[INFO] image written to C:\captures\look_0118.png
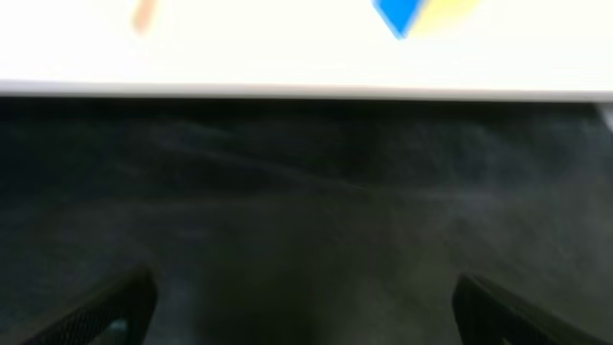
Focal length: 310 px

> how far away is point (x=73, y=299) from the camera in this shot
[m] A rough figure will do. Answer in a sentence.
The depth at point (x=73, y=299) is 0.19 m.
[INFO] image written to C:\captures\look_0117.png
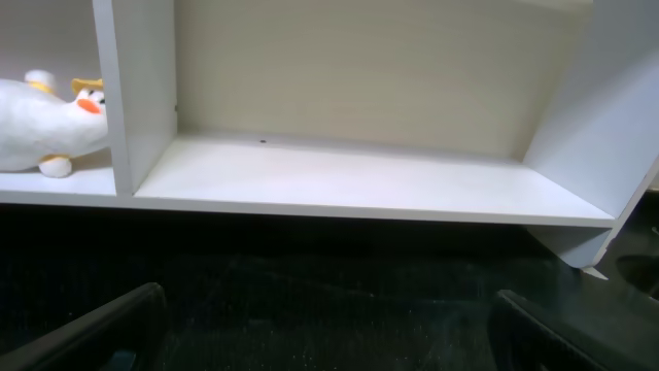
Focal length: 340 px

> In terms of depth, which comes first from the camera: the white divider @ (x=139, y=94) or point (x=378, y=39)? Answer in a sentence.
Of the white divider @ (x=139, y=94) and point (x=378, y=39), the camera is closer to the white divider @ (x=139, y=94).
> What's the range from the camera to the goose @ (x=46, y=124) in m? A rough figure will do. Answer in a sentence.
Looking through the camera, the goose @ (x=46, y=124) is about 0.29 m away.
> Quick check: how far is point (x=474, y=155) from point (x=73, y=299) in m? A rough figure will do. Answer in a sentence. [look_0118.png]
The distance of point (x=474, y=155) from point (x=73, y=299) is about 0.31 m.
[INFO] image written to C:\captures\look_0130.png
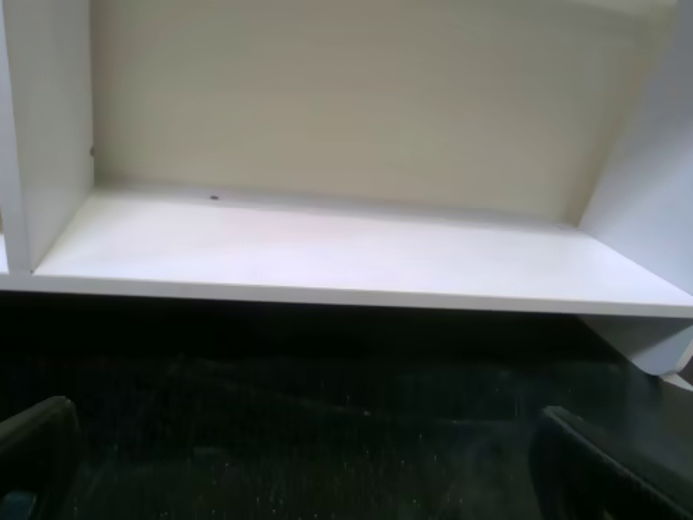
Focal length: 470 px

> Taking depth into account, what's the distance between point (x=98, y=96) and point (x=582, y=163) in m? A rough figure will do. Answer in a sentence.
The straight-line distance between point (x=98, y=96) and point (x=582, y=163) is 0.51 m.
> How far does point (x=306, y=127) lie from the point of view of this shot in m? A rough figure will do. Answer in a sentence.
The camera is separated from point (x=306, y=127) by 0.47 m.
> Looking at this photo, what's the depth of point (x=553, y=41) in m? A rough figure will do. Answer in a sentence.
From the viewpoint of this photo, point (x=553, y=41) is 0.48 m away.
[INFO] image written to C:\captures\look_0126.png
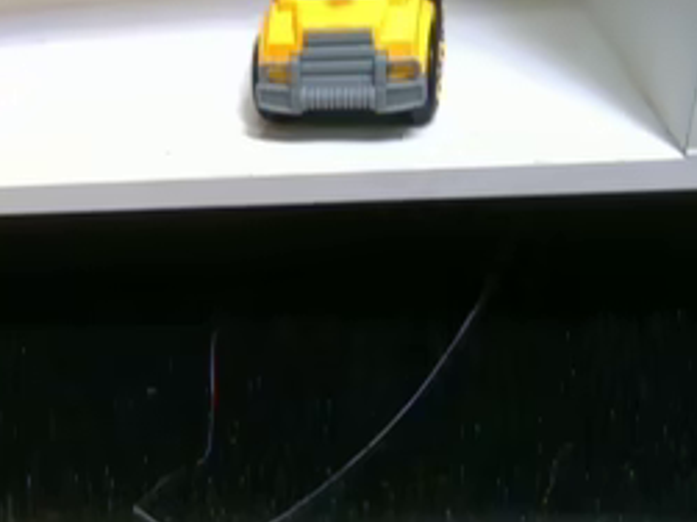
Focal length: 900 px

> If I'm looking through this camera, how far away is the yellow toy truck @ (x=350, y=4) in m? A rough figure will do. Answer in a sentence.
The range from the camera to the yellow toy truck @ (x=350, y=4) is 0.29 m.
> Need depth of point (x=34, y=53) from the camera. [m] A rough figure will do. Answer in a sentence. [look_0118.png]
The depth of point (x=34, y=53) is 0.15 m.
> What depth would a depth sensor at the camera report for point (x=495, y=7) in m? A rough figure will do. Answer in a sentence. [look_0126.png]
Point (x=495, y=7) is at a depth of 0.41 m.
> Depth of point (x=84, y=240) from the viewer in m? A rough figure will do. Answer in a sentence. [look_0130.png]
Looking through the camera, point (x=84, y=240) is about 0.32 m away.
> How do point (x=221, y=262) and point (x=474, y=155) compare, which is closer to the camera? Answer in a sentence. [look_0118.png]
Between point (x=221, y=262) and point (x=474, y=155), the lens is nearest to point (x=221, y=262).
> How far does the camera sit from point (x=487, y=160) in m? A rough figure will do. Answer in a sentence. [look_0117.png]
The estimated depth of point (x=487, y=160) from the camera is 0.52 m.
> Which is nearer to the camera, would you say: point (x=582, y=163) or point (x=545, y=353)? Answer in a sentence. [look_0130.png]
Between point (x=545, y=353) and point (x=582, y=163), the nearer to the camera turns out to be point (x=545, y=353).
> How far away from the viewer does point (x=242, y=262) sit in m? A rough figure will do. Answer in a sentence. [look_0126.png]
Point (x=242, y=262) lies at roughly 0.43 m from the camera.
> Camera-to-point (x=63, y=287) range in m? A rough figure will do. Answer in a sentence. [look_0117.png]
The image puts point (x=63, y=287) at a depth of 0.31 m.
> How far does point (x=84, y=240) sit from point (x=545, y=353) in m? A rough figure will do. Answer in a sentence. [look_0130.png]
The estimated distance from point (x=84, y=240) to point (x=545, y=353) is 0.42 m.
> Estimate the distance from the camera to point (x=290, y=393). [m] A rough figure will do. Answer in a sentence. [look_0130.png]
From the look of it, point (x=290, y=393) is 0.35 m from the camera.
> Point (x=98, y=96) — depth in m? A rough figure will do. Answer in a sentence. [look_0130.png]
The depth at point (x=98, y=96) is 0.41 m.
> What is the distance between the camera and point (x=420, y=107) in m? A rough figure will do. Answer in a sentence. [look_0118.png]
The z-distance from the camera to point (x=420, y=107) is 0.29 m.
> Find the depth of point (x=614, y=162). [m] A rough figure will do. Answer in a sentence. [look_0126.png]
The estimated depth of point (x=614, y=162) from the camera is 0.29 m.
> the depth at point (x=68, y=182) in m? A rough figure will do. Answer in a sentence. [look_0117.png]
Point (x=68, y=182) lies at roughly 0.30 m from the camera.
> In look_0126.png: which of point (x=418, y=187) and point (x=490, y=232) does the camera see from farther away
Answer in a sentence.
Out of point (x=418, y=187) and point (x=490, y=232), the one further from the camera is point (x=490, y=232).
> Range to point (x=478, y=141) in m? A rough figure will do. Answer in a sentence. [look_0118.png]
The estimated depth of point (x=478, y=141) from the camera is 0.28 m.
